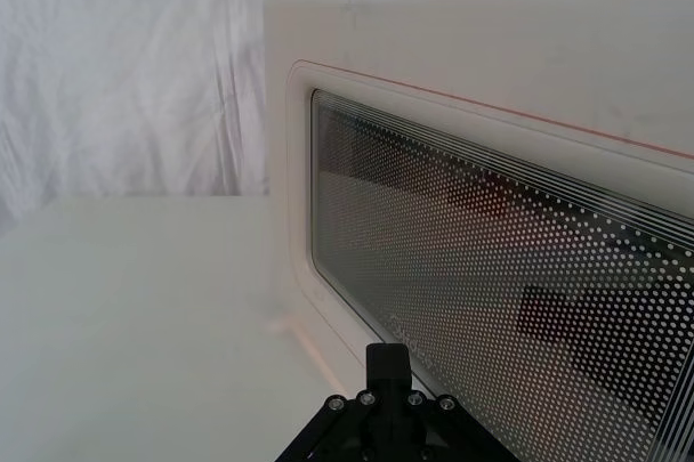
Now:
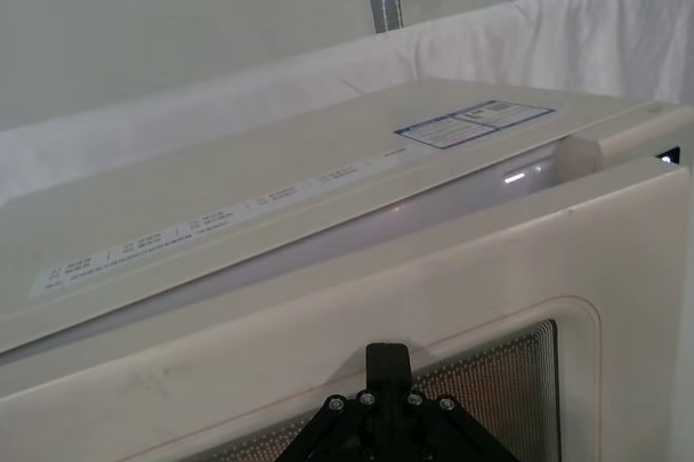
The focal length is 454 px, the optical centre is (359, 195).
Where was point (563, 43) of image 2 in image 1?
out of view
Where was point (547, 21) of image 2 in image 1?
out of view
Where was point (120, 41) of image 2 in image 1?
out of view
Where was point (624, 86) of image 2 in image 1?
out of view
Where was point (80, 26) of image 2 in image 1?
out of view
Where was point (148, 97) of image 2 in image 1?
out of view
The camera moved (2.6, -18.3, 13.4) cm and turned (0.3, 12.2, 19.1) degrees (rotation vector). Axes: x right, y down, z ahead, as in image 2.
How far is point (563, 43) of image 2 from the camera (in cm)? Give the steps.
In image 1: out of view, so can't triangulate
Depth ≈ 66.7 cm
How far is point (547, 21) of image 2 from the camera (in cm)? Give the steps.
In image 1: out of view, so can't triangulate
Depth ≈ 64.9 cm
